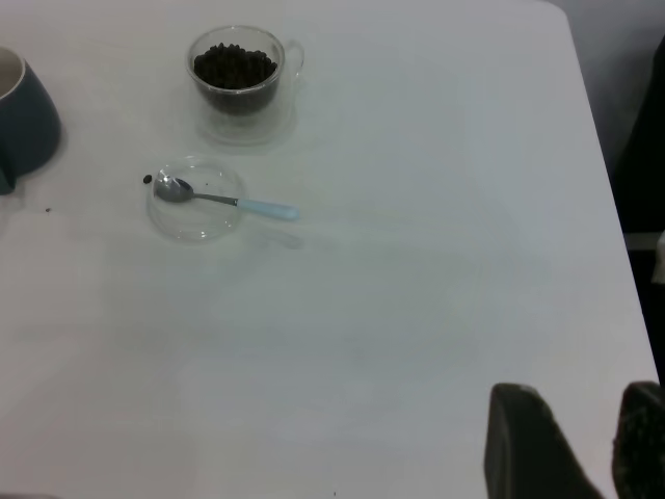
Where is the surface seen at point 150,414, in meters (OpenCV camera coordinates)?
(-0.130, 0.117, 0.466)

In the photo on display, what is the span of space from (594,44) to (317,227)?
0.53 m

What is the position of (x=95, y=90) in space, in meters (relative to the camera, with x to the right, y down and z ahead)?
(-0.231, -0.164, 0.635)

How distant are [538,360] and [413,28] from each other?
39.7 centimetres

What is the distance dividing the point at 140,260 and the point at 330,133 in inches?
8.63

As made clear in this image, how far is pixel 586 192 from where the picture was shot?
0.59 meters

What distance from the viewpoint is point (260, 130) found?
617 millimetres

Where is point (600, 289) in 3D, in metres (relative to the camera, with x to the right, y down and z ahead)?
(0.230, 0.029, 0.537)

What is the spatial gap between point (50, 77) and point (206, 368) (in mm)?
360

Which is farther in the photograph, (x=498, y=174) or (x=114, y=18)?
(x=114, y=18)

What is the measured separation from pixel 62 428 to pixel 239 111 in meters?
0.30

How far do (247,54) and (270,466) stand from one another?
14.28 inches

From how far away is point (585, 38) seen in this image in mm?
838

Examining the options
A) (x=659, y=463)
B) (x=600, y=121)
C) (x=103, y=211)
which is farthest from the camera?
(x=600, y=121)

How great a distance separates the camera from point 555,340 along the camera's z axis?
0.51 m

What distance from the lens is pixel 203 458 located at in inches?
17.75

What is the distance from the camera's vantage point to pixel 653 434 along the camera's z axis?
4.55 inches

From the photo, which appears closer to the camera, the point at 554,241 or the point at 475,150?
the point at 554,241

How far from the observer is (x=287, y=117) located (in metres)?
0.63

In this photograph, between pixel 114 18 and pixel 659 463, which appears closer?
pixel 659 463

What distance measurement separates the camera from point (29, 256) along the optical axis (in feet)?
1.75

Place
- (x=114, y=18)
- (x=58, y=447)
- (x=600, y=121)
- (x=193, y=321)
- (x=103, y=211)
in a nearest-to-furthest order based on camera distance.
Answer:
1. (x=58, y=447)
2. (x=193, y=321)
3. (x=103, y=211)
4. (x=114, y=18)
5. (x=600, y=121)

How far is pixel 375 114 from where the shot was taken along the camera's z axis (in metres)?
0.63
